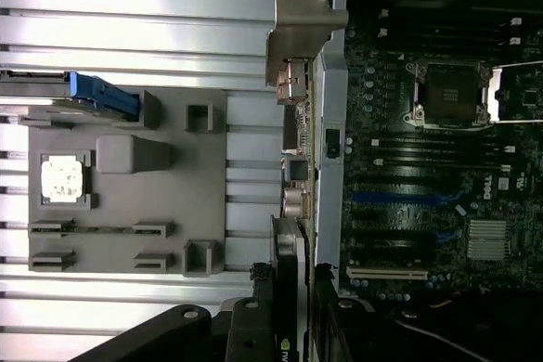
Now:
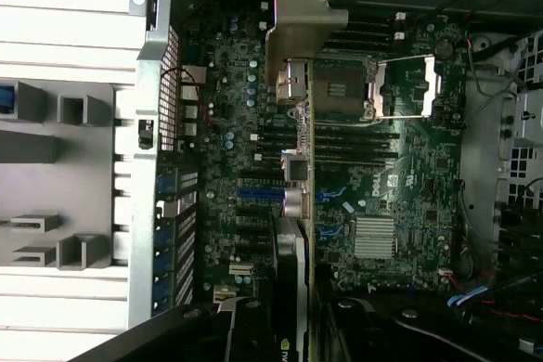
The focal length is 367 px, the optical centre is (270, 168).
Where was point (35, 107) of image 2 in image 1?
[152, 114]
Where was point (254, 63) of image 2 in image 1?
[372, 69]
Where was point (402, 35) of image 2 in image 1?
[518, 41]
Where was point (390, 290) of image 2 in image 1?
[502, 290]
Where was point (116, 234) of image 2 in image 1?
[227, 239]
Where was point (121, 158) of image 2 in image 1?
[232, 164]
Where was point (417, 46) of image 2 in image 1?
[527, 51]
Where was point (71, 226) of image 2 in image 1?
[184, 233]
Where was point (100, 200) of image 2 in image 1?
[213, 206]
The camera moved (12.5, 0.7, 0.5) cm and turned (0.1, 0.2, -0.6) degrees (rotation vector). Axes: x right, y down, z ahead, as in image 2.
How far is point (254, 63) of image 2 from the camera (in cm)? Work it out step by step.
In image 1: (372, 69)
Lens distortion: small
With the camera's turn undone = (372, 69) rotated by (-0.1, -0.2, 0.6) degrees = (372, 71)
Disparity in x = 372 − 254 = 118 px
Pixels from centre = 372 − 270 = 102 px
Depth = (focal length × move right − pixels from centre × move ahead) / disparity = (367 × 12.5 − 102 × 0.5) / 118 = (4587.5 − 51) / 118 = 4536.5 / 118 = 38.4 cm
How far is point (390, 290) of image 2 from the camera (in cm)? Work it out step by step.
In image 1: (502, 290)
Lens distortion: small
With the camera's turn undone = (502, 290) rotated by (-0.1, -0.2, 0.6) degrees = (499, 293)
Disparity in x = 499 − 390 = 109 px
Pixels from centre = 499 − 270 = 229 px
Depth = (focal length × move right − pixels from centre × move ahead) / disparity = (367 × 12.5 − 229 × 0.5) / 109 = (4587.5 − 114.5) / 109 = 4473 / 109 = 41.0 cm
